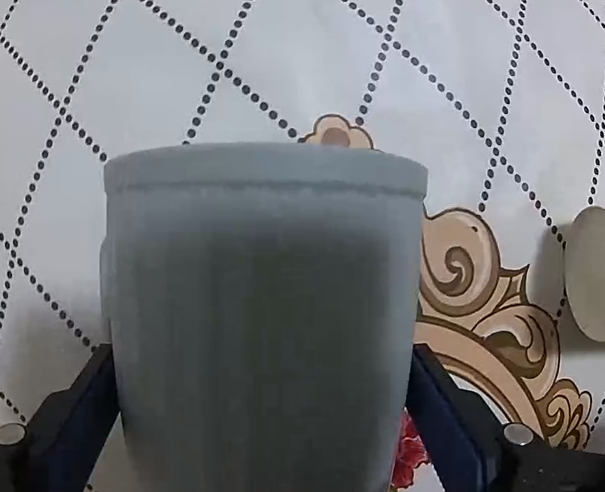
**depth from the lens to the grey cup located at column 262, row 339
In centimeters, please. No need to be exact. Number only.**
7

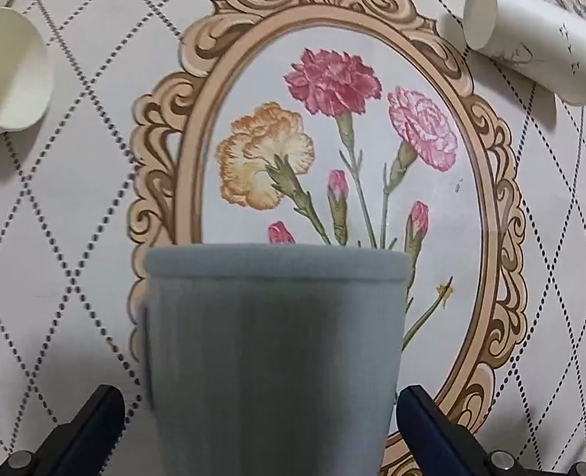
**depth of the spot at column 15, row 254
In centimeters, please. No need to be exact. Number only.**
14

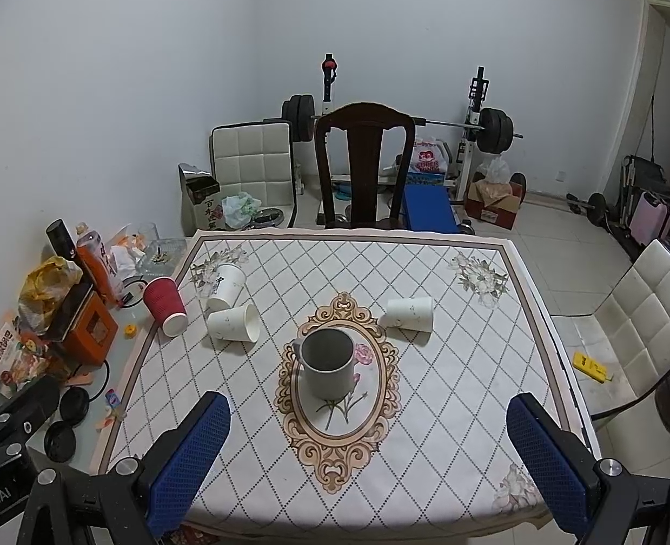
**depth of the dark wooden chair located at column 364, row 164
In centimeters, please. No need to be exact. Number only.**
141

